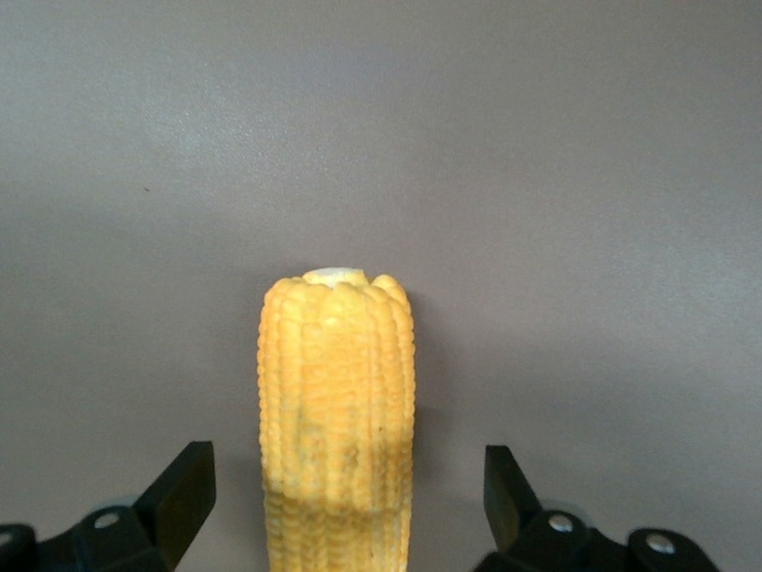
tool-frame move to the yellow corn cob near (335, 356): left by 4 millimetres, up by 43 millimetres, back by 25 millimetres
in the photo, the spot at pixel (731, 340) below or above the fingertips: above
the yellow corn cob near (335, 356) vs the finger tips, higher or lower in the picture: higher
